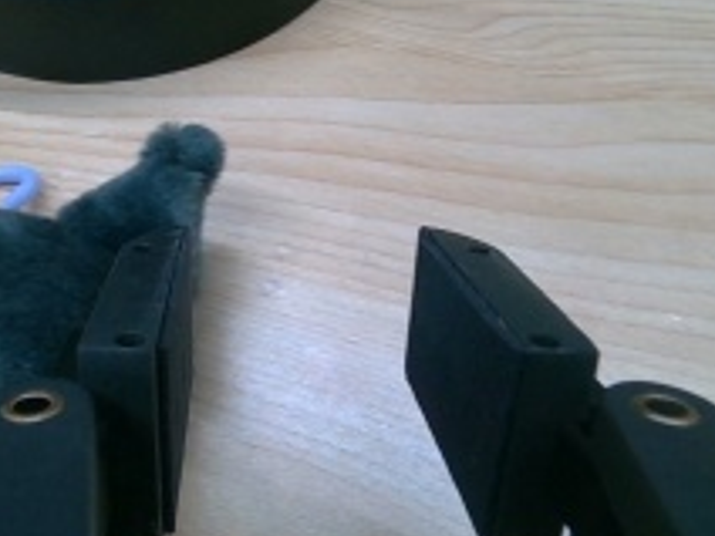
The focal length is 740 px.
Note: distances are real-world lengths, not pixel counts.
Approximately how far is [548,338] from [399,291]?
0.281 feet

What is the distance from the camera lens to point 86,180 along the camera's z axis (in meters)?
0.183

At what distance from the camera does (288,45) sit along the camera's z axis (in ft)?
0.708

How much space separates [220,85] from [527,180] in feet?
0.287

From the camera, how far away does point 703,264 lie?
168 mm

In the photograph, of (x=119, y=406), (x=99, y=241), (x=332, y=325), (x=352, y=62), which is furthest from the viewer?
(x=352, y=62)

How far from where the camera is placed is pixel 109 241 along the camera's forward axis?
125 mm

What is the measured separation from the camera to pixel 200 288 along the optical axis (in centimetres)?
16.3

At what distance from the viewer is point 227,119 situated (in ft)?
0.646

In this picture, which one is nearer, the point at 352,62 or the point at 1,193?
the point at 1,193

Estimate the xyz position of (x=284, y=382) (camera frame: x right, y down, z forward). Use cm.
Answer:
(-1.5, 2.3, 14.9)

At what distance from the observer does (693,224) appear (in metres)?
0.175

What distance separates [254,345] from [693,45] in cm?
14.7

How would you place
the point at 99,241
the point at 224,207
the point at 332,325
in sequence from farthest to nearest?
the point at 224,207 → the point at 332,325 → the point at 99,241

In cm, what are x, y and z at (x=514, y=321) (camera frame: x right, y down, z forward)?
(1.6, 0.6, 8.0)

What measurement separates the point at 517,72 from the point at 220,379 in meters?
0.119

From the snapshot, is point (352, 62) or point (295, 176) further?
point (352, 62)

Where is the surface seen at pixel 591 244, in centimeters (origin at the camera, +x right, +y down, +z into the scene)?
(5.0, -0.5, 17.1)

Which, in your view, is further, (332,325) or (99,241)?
(332,325)

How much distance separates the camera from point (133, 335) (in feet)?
0.242

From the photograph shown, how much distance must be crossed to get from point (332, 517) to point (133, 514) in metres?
0.066

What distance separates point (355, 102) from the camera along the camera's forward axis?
0.200 m

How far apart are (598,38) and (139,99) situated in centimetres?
12.9
